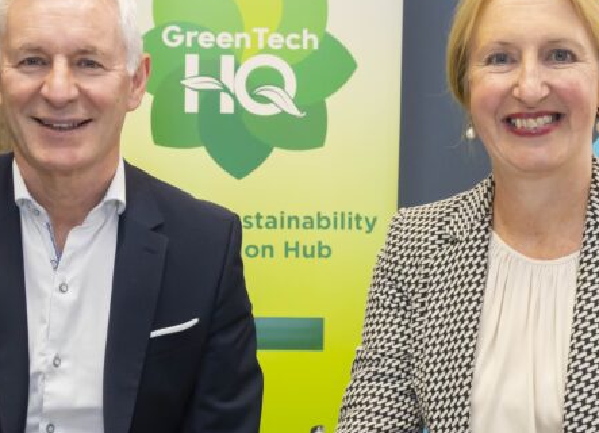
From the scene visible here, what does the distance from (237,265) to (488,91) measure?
56 cm

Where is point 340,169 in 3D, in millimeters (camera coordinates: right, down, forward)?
(126, -144, 3486)

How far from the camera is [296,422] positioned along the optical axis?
136 inches

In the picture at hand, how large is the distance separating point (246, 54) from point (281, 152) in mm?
315

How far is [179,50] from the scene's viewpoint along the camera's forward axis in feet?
11.3

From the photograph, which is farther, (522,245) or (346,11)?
(346,11)

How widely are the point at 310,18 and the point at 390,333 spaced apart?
205cm

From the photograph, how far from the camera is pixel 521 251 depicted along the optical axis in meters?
1.64

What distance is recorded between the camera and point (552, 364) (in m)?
1.53

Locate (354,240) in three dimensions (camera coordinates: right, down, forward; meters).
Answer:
(0.17, 0.07, 3.48)

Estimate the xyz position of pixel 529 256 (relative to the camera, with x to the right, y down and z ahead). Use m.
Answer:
(0.34, 0.06, 1.63)

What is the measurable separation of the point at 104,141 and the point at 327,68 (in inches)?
68.0

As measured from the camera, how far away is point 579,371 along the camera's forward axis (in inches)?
56.3

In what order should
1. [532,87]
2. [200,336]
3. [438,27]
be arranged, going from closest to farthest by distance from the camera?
1. [532,87]
2. [200,336]
3. [438,27]

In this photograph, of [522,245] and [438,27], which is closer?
[522,245]

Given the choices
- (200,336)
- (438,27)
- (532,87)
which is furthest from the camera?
(438,27)

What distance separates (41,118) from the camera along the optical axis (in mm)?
1829

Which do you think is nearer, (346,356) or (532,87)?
(532,87)

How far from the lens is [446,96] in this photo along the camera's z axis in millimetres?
3335

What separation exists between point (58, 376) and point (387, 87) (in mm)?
1995

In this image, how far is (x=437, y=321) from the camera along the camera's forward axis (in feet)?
5.16

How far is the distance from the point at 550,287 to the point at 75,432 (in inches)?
30.4

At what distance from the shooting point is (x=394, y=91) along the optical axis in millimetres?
3527
